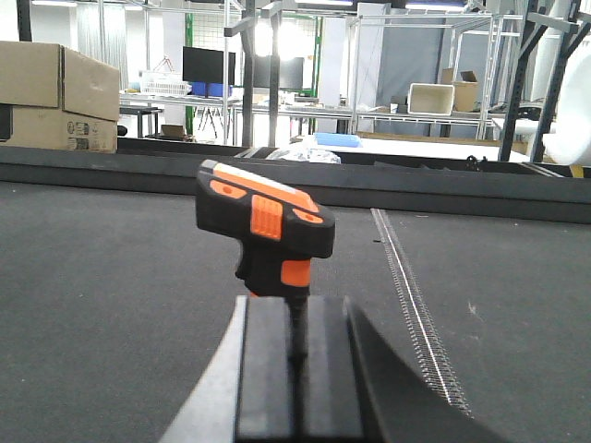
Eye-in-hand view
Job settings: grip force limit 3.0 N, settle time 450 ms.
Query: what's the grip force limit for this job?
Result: The grip force limit is 3.0 N.
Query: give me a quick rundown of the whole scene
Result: A black object with bright orange patches is in the middle of the view, just beyond the dark gripper, over a dark grey surface. Cardboard boxes are stacked at the left, and behind a dark raised edge there are shelves or benches with monitors and assorted items. Bright windows light the room from the back.
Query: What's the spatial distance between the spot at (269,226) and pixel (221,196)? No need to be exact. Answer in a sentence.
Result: A straight line from the spot at (269,226) to pixel (221,196) would be 4 centimeters long.
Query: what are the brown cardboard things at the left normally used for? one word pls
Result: Packaging
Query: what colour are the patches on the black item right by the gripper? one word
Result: Orange
